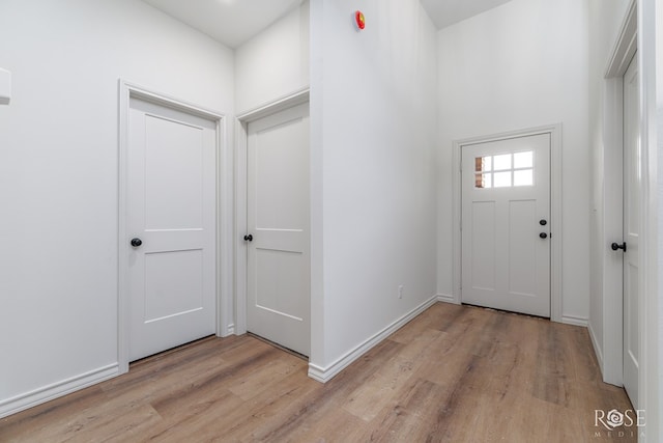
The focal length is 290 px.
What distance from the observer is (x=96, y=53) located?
1855mm

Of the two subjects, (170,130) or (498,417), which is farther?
(170,130)

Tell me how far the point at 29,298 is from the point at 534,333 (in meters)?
3.68

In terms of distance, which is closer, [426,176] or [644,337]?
[644,337]

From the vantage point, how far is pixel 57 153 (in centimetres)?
171

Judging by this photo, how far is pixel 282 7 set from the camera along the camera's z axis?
7.23ft

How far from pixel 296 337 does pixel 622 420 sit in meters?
1.93

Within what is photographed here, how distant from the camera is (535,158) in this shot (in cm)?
303

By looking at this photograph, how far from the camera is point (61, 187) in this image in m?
1.72

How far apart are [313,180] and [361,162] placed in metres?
0.49

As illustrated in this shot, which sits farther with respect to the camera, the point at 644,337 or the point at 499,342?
the point at 499,342

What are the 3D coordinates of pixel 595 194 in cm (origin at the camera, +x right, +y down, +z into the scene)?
(213, -22, 234)

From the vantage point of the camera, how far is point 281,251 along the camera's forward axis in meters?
2.42

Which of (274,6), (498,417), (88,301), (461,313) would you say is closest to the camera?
(498,417)

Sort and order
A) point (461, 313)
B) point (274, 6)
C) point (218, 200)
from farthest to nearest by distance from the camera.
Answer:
1. point (461, 313)
2. point (218, 200)
3. point (274, 6)

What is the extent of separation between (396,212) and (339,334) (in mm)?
1251

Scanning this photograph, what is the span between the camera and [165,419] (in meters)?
1.53

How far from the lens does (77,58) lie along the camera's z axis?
1.78 m

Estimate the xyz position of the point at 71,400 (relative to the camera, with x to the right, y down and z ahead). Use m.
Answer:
(-1.50, 1.04, 1.68)

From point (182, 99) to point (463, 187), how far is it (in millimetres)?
3058

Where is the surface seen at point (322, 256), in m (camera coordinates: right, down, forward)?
(-0.06, 0.23, 1.89)

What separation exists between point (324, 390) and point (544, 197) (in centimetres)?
284

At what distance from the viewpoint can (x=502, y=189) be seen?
10.5 feet
